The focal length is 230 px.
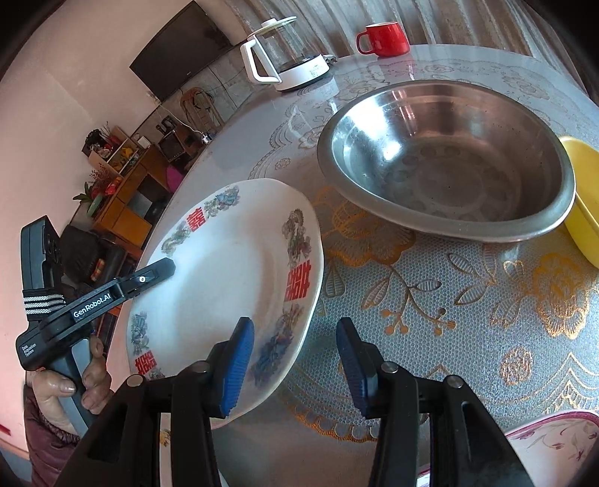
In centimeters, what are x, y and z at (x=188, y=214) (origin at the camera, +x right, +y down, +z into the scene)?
(-10.9, -4.9, 21.5)

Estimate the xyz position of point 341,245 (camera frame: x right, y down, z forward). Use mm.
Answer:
(32, -11, 156)

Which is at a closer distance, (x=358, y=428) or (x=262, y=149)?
(x=358, y=428)

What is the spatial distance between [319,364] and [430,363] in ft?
0.206

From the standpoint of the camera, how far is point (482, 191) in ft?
0.392

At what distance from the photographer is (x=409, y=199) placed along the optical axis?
0.147 m

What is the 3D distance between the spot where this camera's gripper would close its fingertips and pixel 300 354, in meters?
0.020

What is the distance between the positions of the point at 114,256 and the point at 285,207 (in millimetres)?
2489

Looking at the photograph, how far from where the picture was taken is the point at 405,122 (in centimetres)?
15.7

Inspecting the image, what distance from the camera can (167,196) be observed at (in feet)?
8.300

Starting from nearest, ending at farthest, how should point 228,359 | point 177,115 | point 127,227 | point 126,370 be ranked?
point 228,359 → point 126,370 → point 177,115 → point 127,227

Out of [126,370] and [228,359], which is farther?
[126,370]

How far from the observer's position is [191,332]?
174 millimetres

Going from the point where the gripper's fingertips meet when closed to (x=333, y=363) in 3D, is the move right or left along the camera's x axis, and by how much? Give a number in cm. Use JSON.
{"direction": "right", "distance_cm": 2.1}

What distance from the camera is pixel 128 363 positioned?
14.6 centimetres

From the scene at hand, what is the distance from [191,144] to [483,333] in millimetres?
2553

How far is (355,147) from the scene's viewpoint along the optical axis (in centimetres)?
14.7

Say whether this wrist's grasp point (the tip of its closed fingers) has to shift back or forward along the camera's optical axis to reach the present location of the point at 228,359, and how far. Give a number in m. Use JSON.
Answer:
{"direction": "back", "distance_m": 0.045}

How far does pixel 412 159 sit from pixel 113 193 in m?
2.797

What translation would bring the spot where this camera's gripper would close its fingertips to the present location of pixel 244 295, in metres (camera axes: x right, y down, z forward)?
(-0.038, -0.012, 0.036)

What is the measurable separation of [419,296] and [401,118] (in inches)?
5.93

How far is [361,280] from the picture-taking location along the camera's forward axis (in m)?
0.137

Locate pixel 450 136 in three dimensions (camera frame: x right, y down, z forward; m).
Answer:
(0.137, -0.110, 0.145)

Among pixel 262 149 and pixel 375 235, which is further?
pixel 262 149

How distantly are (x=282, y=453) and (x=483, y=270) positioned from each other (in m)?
0.160

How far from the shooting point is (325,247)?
0.162 metres

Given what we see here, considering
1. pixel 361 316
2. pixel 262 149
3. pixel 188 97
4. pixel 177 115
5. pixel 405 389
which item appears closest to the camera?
pixel 405 389
